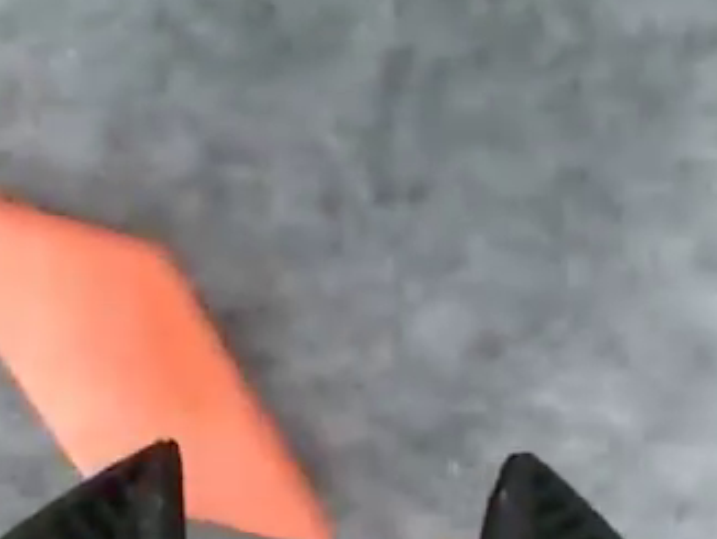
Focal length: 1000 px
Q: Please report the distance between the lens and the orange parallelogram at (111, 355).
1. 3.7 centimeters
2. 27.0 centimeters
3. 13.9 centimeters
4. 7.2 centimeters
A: 3. 13.9 centimeters
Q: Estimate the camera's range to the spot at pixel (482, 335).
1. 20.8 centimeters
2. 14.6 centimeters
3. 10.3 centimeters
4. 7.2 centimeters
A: 2. 14.6 centimeters
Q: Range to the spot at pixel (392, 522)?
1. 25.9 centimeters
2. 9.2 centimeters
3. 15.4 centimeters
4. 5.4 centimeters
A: 3. 15.4 centimeters
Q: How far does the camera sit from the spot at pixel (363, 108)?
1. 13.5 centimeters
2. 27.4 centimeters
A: 1. 13.5 centimeters
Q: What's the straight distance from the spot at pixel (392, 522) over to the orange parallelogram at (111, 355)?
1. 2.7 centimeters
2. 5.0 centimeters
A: 2. 5.0 centimeters
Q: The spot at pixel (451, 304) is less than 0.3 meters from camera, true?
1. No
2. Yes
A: 2. Yes
